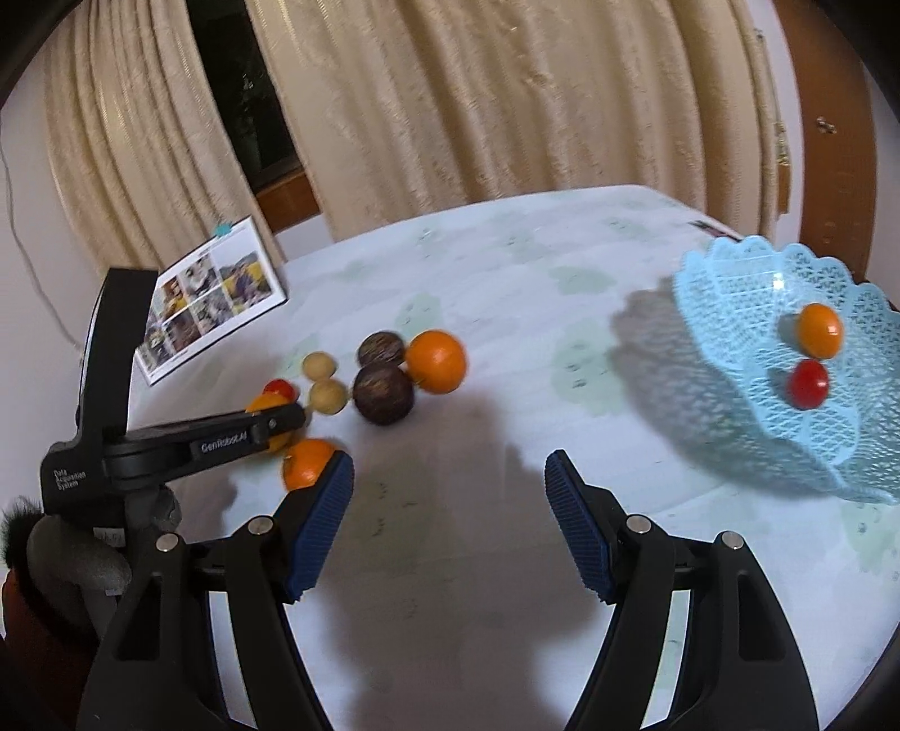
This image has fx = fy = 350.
<question>Which is it in the photo: is the red tomato @ (282, 384) to the left or to the right of the light blue lattice basket @ (729, 285)?
Options: right | left</question>
<answer>left</answer>
<question>With the light blue lattice basket @ (729, 285) as the goal, is the required motion of the orange fruit @ (436, 356) to the left or to the right in the image?
Options: left | right</question>
<answer>right</answer>
<question>Estimate the width of the orange fruit @ (436, 356): is it above 2 centimetres?
Options: Yes | No</question>
<answer>Yes</answer>
